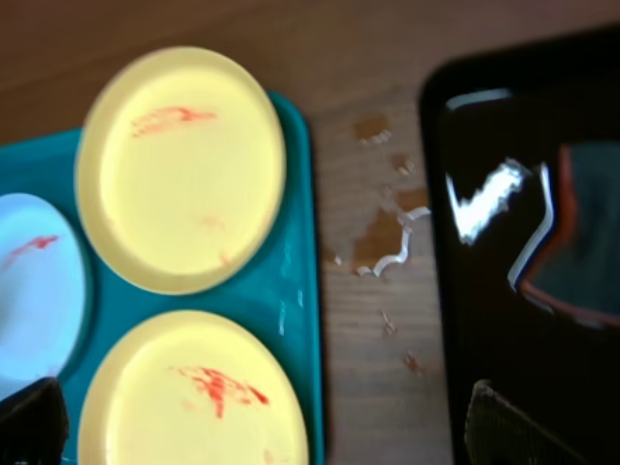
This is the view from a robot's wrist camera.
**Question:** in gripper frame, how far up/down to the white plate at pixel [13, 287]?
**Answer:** The gripper's vertical error to the white plate at pixel [13, 287], expressed in its own frame, is 15.2 cm down.

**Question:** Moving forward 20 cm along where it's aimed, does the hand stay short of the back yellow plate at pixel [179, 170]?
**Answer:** yes

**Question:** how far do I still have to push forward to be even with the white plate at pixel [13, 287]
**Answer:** Approximately 30.0 cm.

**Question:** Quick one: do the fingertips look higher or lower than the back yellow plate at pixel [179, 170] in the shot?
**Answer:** The fingertips are lower in the shot.

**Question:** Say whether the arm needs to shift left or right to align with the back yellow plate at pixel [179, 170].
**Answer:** Left, no doubt.

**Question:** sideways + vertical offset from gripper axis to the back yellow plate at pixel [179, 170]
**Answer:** The gripper should go 7.0 cm left and 3.3 cm down.

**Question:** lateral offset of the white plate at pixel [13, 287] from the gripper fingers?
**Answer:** Looks like 24.2 cm left.

